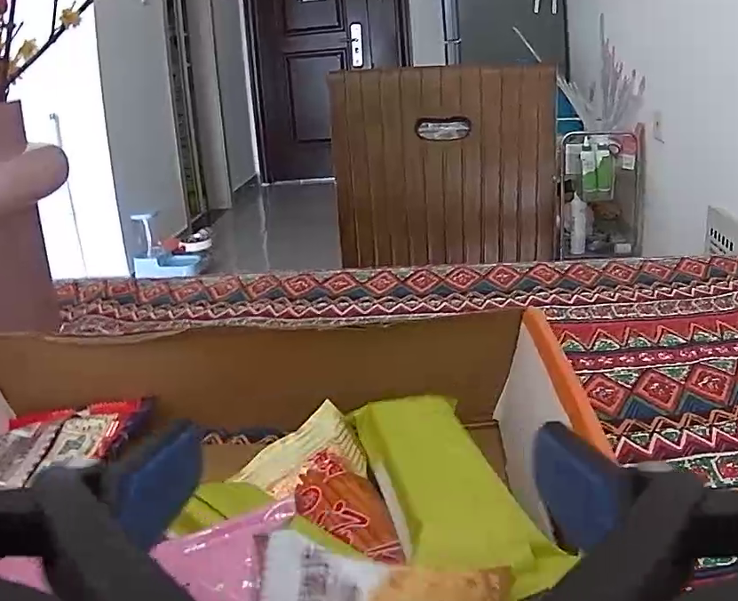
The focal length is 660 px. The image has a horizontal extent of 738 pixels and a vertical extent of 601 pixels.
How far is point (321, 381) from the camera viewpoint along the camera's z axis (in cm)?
34.2

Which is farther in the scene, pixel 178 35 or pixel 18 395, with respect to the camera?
pixel 178 35

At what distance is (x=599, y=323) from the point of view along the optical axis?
467 millimetres

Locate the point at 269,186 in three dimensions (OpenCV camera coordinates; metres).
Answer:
(-0.721, -0.823, 4.711)

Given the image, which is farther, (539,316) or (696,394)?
(696,394)

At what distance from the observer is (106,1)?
2539 mm

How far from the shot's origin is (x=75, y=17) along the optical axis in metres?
0.467

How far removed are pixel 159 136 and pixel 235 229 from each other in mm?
751

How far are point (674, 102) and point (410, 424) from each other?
1.585 m

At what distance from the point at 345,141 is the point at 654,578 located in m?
1.094

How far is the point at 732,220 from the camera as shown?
4.078 ft

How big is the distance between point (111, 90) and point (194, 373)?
8.795 ft

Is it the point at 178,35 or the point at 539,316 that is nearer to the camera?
the point at 539,316

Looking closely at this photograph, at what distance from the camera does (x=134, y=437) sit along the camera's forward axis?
1.097 ft

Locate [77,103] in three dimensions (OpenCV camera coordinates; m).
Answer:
(-1.248, -0.832, 2.547)

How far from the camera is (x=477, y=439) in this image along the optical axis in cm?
34.0

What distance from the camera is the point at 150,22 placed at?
2999 millimetres
